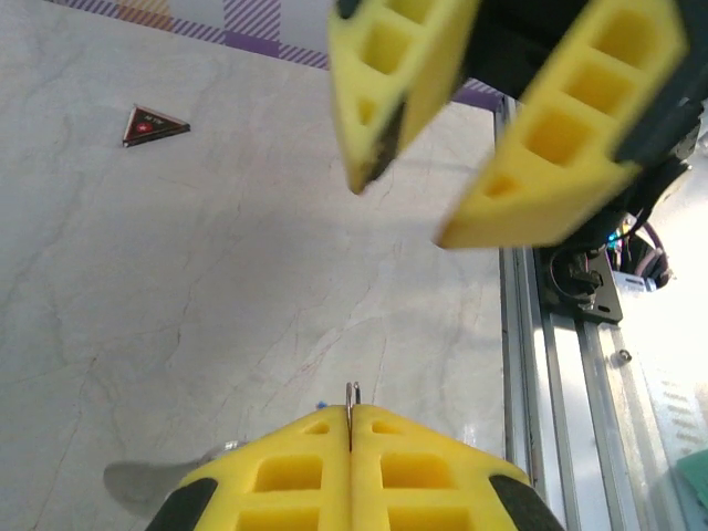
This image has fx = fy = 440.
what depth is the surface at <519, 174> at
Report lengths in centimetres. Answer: The range from the camera to the surface at <519, 174> is 8.8 centimetres.
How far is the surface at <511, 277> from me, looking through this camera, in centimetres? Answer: The surface at <511, 277> appears at a camera distance of 39.5 centimetres.
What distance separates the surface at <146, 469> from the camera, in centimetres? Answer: From the lens, the surface at <146, 469> is about 24.7 centimetres away.
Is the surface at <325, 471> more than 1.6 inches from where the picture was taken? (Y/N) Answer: Y
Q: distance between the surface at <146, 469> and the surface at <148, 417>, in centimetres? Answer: The straight-line distance between the surface at <146, 469> and the surface at <148, 417> is 3.1 centimetres.
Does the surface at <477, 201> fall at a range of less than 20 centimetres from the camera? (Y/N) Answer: Y
